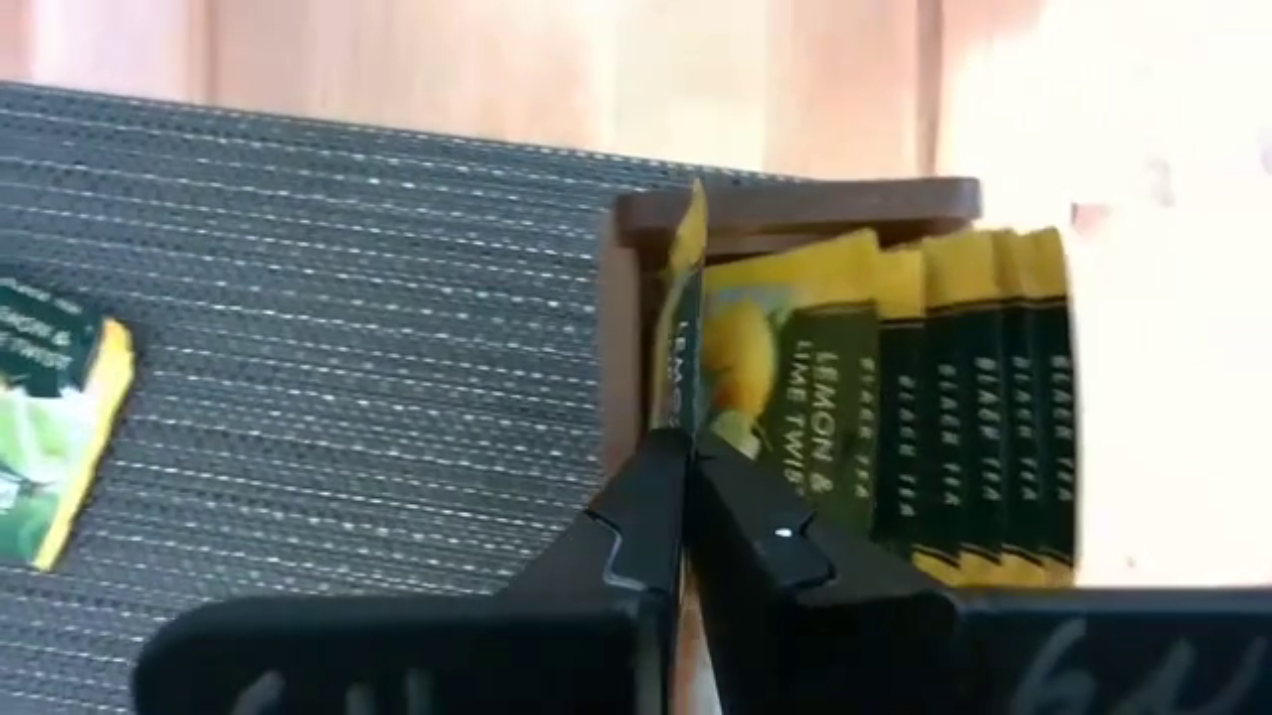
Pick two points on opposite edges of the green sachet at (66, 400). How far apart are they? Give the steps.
Physical span ≈ 7.0 cm
Edges: (66, 298), (66, 539)
Apparent span = 539 − 298 = 241 px
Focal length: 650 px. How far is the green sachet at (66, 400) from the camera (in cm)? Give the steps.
Distance = focal length × physical span ÷ apparent span = 650 × 7.0 ÷ 241 = 18.9 cm
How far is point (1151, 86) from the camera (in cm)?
18.1
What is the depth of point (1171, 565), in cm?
17.9
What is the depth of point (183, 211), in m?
0.189
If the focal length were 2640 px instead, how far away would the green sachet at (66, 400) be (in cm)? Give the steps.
Distance = focal length × physical span ÷ apparent span = 2640 × 7.0 ÷ 241 = 76.7 cm
